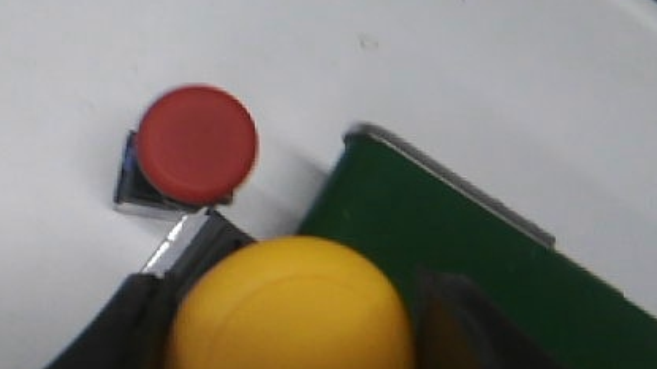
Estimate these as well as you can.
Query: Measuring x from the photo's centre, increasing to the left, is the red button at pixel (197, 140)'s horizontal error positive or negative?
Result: Positive.
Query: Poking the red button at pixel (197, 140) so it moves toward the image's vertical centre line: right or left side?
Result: Left.
